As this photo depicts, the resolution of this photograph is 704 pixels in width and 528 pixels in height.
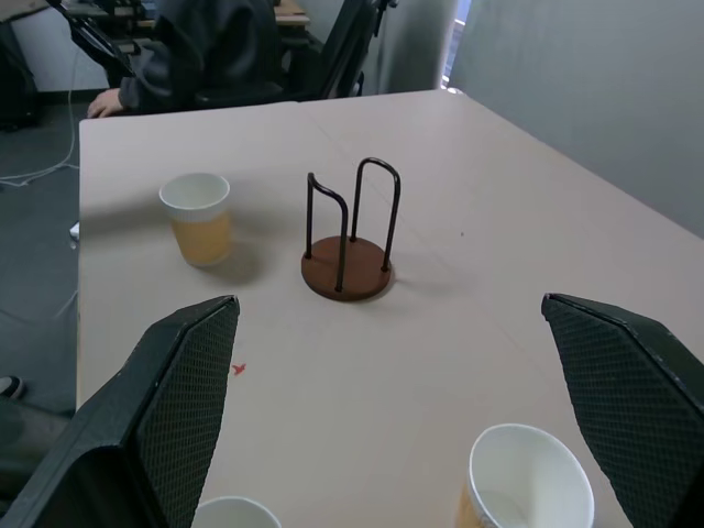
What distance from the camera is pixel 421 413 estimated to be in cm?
35.9

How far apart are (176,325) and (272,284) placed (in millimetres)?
388

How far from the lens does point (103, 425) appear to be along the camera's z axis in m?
0.059

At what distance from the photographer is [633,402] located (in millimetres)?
73

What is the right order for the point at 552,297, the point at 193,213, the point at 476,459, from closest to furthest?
1. the point at 552,297
2. the point at 476,459
3. the point at 193,213

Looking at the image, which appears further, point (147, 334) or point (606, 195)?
point (606, 195)

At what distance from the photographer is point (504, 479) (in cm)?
29.7

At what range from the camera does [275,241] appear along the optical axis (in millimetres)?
519

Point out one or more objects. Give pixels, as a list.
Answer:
- dark jacket [208, 50]

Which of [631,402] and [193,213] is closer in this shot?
[631,402]

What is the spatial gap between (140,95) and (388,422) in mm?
1077

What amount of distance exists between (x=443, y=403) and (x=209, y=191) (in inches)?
12.84

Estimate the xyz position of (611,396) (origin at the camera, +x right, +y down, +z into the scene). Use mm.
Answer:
(48, 24, 78)

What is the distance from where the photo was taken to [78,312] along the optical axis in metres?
0.423

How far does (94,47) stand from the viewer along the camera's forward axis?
15.94 inches

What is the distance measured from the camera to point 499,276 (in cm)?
50.2

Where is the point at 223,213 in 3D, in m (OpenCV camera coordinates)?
(-0.128, -0.054, 0.459)

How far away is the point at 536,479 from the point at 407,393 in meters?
0.121
